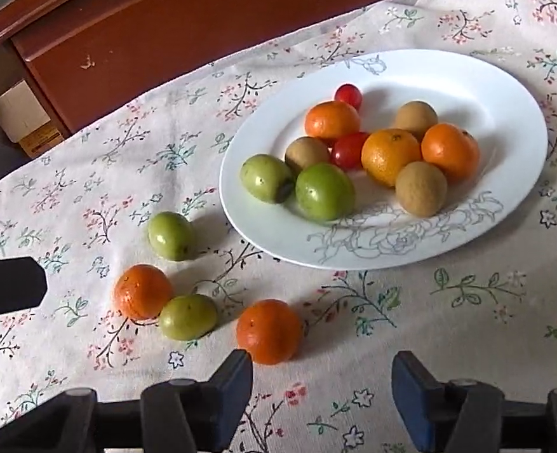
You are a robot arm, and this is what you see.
I'm trying to figure out if the spot at x=520, y=216 or the spot at x=40, y=377 is closer to the camera. Which?
=> The spot at x=520, y=216.
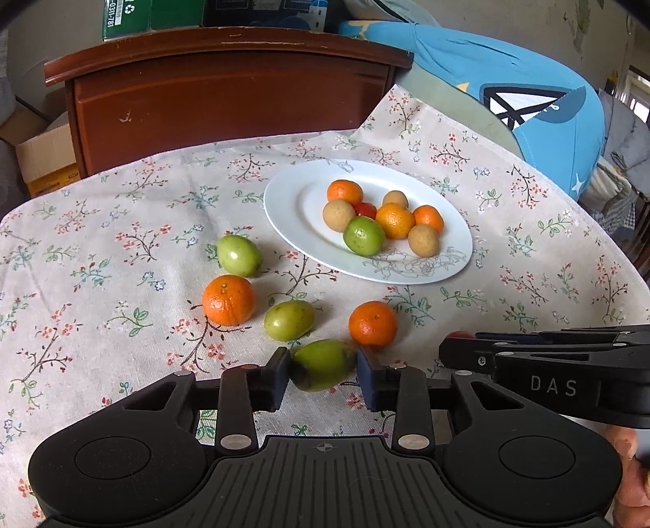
I'm trying to figure out if the spot at x=366, y=87 or the spot at x=529, y=422 is closer to the camera. Which?
=> The spot at x=529, y=422.
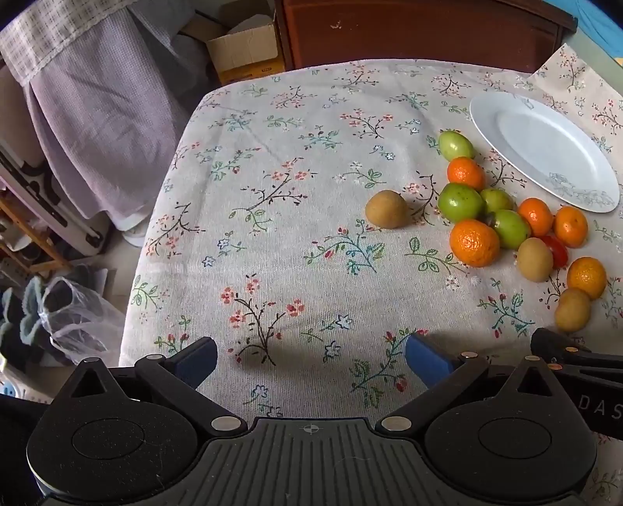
I'm trying to figure out if the spot at x=525, y=429 or the spot at x=203, y=174 is closer to the camera. Which?
=> The spot at x=525, y=429.
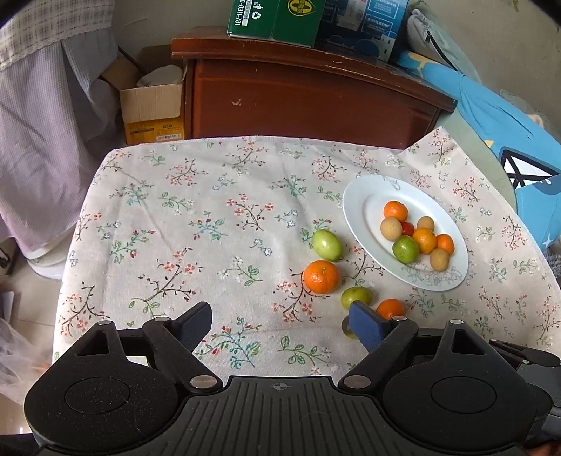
I'm trying to figure out if the spot at x=456, y=211 or the spot at x=246, y=33 is closer to the camera. Which?
=> The spot at x=246, y=33.
